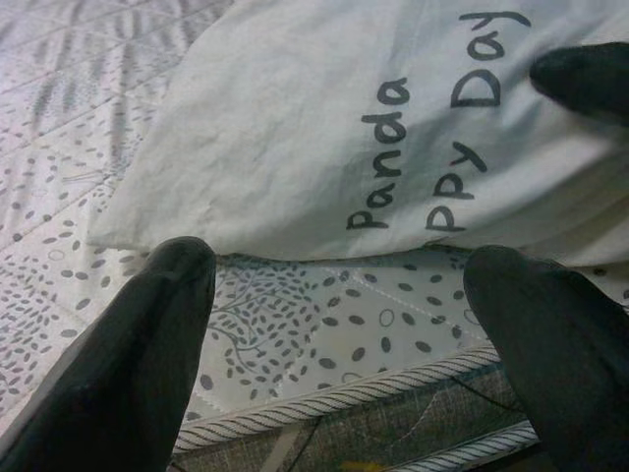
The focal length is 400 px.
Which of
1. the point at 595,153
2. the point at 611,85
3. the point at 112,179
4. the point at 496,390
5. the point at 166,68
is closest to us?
the point at 611,85

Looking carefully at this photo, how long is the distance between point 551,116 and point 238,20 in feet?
0.59

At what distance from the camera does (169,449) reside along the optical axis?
3.00 inches

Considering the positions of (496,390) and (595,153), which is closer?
(595,153)

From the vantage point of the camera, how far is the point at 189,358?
0.08 metres

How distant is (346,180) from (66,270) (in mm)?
180

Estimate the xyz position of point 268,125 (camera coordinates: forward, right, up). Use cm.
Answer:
(21.0, -2.6, 5.8)

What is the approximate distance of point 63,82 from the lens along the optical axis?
40.8cm

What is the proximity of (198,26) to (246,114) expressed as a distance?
38.3cm

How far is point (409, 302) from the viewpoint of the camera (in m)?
0.23

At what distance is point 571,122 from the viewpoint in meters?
0.19

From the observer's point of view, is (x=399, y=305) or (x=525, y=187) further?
(x=399, y=305)

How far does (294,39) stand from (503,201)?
5.51 inches

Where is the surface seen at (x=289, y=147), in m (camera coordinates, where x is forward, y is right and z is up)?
(0.207, -0.015, 0.046)

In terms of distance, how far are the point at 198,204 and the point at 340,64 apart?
10.5 centimetres

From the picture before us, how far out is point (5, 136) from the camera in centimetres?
34.1

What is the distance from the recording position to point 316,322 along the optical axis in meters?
0.22

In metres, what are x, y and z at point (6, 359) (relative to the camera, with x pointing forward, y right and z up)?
(0.205, -0.161, -0.063)

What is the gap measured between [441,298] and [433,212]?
0.05 metres

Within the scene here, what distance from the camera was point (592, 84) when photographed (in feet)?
0.56

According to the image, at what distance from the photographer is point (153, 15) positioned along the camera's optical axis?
0.54 metres

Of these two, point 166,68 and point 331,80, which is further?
point 166,68

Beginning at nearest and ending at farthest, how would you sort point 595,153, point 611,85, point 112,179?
point 611,85 → point 595,153 → point 112,179
